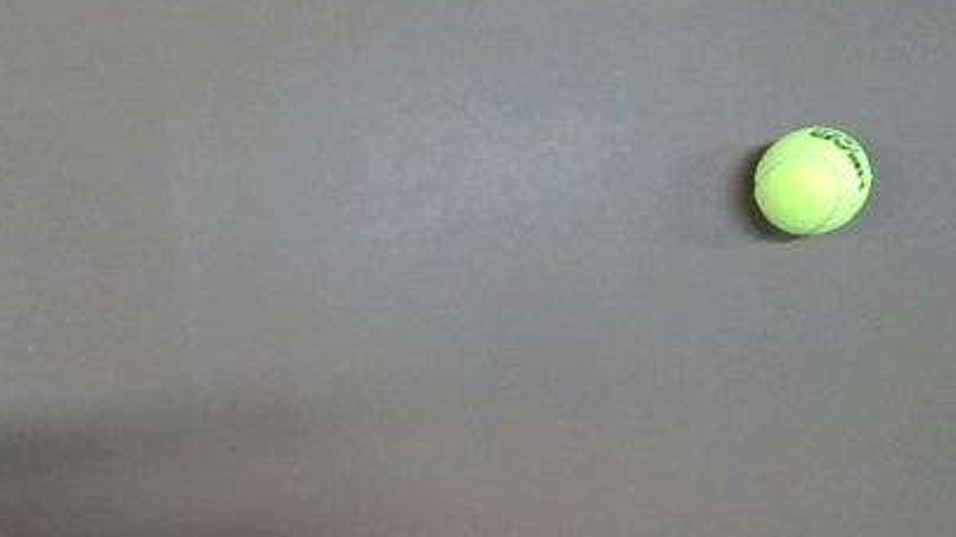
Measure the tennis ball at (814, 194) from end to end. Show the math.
Real span ≈ 6.3 cm
Endpoints: (814, 128), (814, 233)
Span in the image = 233 − 128 = 105 px
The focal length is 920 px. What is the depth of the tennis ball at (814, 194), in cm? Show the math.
Depth = focal length × real span ÷ span in the image = 920 × 6.3 ÷ 105 = 55.2 cm
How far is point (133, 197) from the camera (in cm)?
61.0
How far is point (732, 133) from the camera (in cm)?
60.3
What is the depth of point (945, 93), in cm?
59.9
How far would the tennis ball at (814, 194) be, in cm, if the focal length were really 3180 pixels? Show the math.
Depth = focal length × real span ÷ span in the image = 3180 × 6.3 ÷ 105 = 190.8 cm
